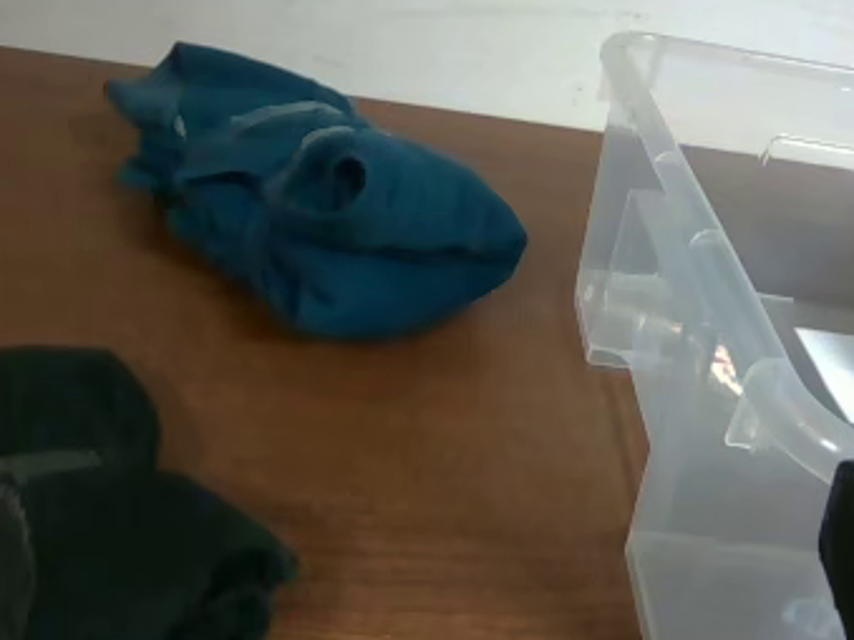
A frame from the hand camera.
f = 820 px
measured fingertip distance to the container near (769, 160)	37cm
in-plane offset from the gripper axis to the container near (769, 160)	Right 17cm and down 8cm
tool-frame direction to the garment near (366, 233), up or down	Down
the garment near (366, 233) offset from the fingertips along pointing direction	25cm
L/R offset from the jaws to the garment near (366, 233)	Left 3cm
